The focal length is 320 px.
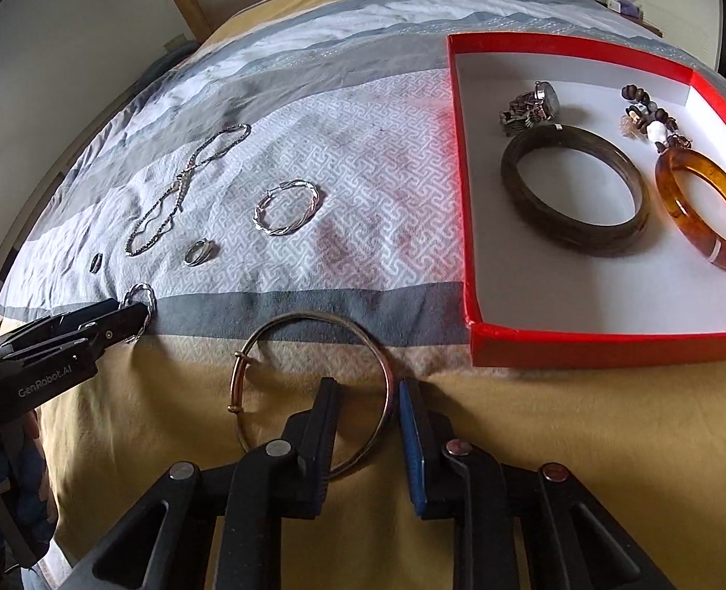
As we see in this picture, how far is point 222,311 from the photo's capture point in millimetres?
144

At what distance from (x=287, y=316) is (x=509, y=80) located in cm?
20.9

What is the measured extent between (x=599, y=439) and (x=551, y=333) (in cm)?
5.1

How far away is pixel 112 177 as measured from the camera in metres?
0.373

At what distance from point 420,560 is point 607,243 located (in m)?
0.135

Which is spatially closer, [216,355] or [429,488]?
[429,488]

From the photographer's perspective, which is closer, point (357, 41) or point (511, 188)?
point (511, 188)

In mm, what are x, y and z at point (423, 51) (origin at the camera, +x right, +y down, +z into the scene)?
(56, -233, 235)

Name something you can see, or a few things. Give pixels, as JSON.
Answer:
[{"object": "thin gold bangle", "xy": [314, 393]}]

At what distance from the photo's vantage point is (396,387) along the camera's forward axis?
107mm

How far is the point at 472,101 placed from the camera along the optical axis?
164 millimetres

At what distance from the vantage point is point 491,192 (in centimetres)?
12.9

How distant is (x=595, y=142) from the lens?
4.77 inches

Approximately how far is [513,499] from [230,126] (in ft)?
1.105

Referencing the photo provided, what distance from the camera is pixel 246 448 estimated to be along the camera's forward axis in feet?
0.357

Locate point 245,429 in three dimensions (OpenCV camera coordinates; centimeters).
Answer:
(-4.8, 5.4, 11.4)

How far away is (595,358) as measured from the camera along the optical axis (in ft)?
0.236

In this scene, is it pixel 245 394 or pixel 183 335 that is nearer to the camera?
pixel 245 394
